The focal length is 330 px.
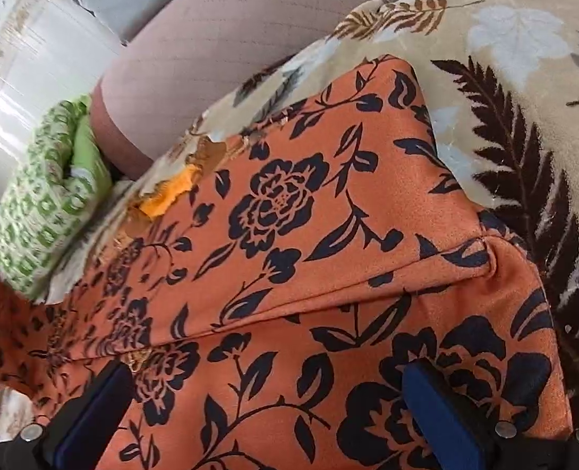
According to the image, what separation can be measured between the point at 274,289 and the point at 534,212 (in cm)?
12.6

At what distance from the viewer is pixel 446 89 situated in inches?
7.27

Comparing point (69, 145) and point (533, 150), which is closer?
point (533, 150)

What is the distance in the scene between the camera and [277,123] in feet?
0.87

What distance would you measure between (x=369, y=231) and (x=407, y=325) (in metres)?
0.04

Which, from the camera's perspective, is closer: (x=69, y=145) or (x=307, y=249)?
(x=307, y=249)

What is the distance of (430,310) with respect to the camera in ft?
0.36

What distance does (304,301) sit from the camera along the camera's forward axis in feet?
0.48

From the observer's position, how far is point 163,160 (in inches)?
18.69

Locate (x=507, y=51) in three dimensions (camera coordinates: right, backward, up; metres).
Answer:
(0.151, -0.161, 0.129)

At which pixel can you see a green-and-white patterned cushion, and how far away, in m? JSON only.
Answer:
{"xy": [46, 205], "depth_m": 0.456}

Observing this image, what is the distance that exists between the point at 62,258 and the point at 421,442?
671mm

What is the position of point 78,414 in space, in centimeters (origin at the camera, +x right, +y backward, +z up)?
(-5.8, -6.6, -4.8)

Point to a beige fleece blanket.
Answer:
(540, 67)

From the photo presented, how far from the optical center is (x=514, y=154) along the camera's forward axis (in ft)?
0.43

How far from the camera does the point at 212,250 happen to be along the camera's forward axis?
21.4cm

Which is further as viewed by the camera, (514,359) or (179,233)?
(179,233)

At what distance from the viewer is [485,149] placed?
144 millimetres

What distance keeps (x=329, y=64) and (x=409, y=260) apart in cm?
25.9
